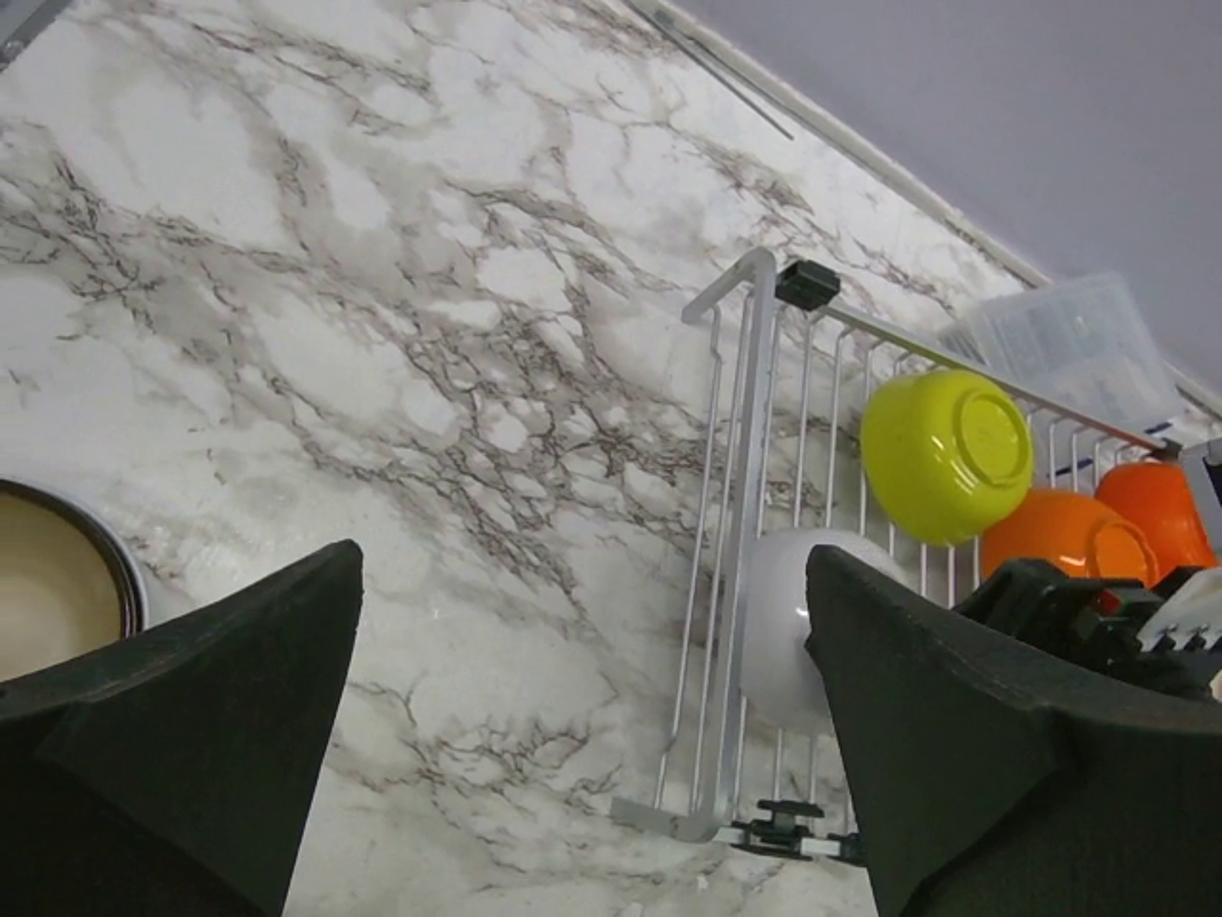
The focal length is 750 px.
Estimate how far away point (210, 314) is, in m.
0.37
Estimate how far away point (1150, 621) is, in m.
0.23
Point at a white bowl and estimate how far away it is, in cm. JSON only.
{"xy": [778, 679], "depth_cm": 32.5}
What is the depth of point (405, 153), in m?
0.43
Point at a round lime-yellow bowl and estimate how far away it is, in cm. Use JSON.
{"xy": [944, 434], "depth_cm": 42.5}
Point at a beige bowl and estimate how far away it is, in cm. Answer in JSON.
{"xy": [73, 597], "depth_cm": 28.3}
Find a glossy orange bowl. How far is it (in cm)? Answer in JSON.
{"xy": [1066, 530], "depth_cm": 45.0}
